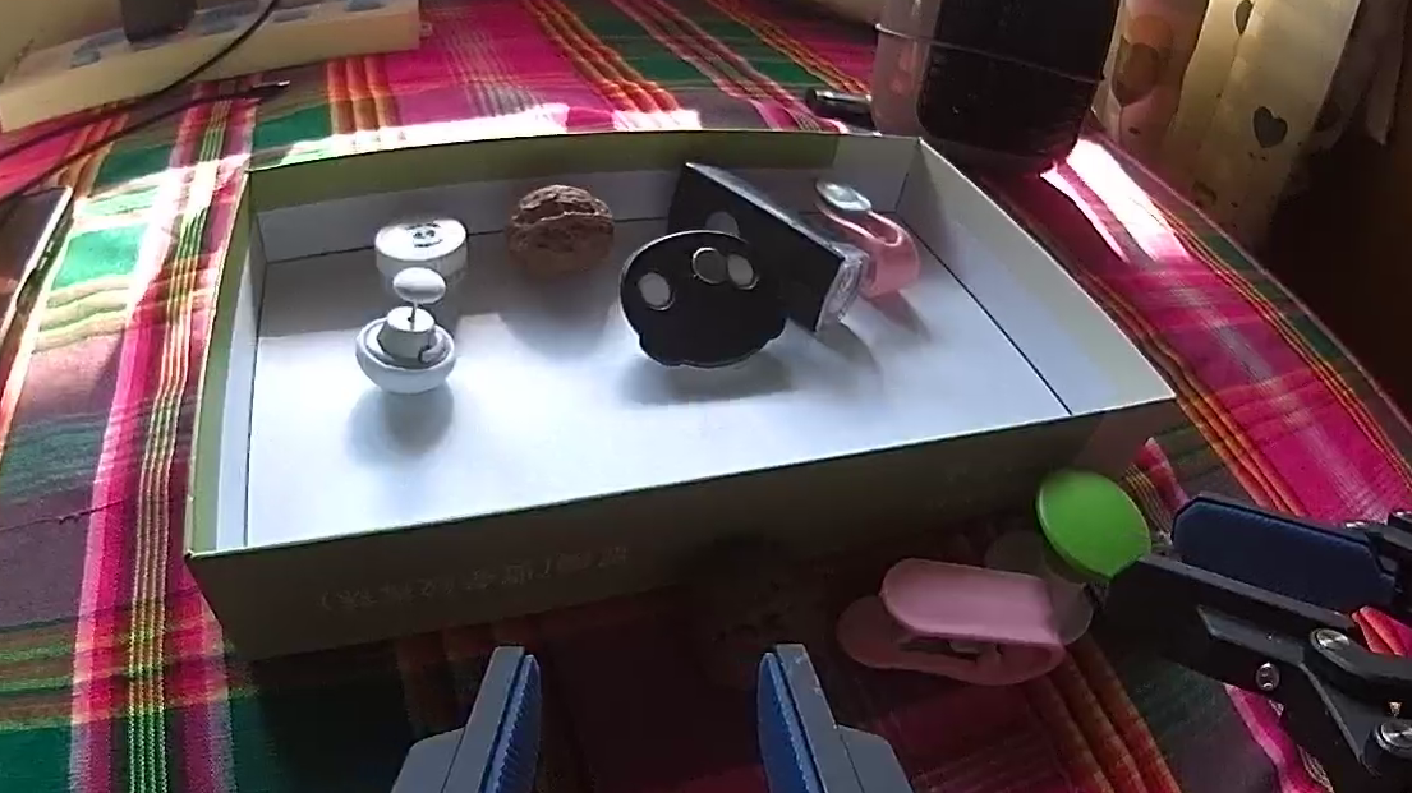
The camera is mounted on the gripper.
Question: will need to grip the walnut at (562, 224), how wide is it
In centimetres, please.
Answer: The walnut at (562, 224): about 3.1 cm.

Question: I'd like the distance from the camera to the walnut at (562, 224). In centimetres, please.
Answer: It's 22.0 cm away.

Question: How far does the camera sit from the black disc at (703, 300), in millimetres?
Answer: About 213 mm.

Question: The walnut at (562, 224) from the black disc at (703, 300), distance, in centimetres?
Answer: Roughly 4.7 cm in a straight line.

